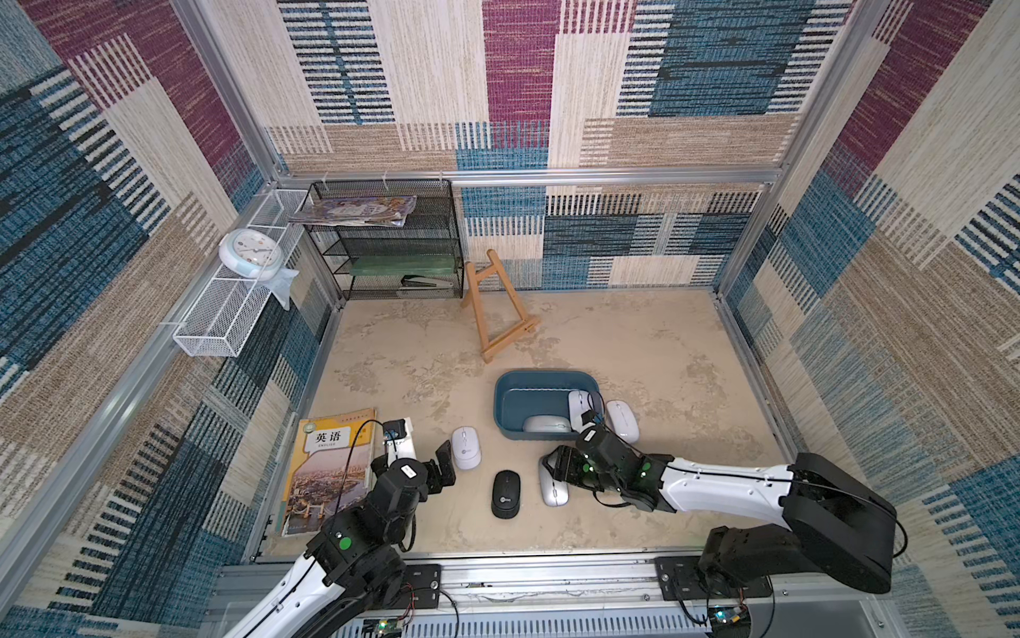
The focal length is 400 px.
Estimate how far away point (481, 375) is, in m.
1.048
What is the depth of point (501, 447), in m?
0.920
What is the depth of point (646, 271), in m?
1.224
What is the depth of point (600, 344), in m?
1.113
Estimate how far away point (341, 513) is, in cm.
57.8
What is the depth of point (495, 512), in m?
0.820
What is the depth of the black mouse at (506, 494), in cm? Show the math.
Opposite edges: (506, 468), (506, 519)
True size ≈ 10.1 cm
Size in the image = 519 − 468 = 51 px
Distance = focal length × true size / size in the image = 400 × 10.1 / 51 = 79.2 cm
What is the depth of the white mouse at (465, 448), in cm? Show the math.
Opposite edges: (465, 425), (465, 470)
True size ≈ 10.0 cm
Size in the image = 470 − 425 = 45 px
Distance = focal length × true size / size in the image = 400 × 10.0 / 45 = 88.9 cm
